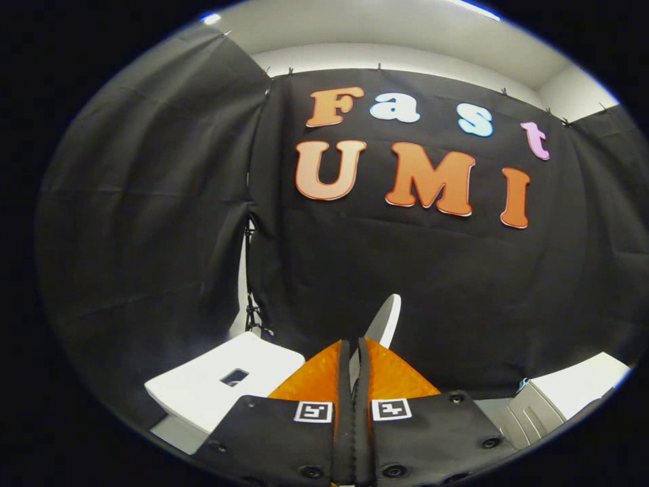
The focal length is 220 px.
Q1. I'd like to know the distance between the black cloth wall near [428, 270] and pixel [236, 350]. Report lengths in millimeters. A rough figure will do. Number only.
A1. 891

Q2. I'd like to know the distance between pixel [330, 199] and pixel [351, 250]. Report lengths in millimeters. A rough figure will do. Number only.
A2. 317

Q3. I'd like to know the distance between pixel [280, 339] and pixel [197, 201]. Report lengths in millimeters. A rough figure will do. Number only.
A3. 1138

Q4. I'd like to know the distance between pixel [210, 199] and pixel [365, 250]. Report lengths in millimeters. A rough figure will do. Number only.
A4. 814

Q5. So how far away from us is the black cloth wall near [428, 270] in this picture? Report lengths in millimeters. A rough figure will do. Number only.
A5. 944

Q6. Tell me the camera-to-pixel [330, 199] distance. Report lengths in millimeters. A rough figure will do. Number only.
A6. 1094

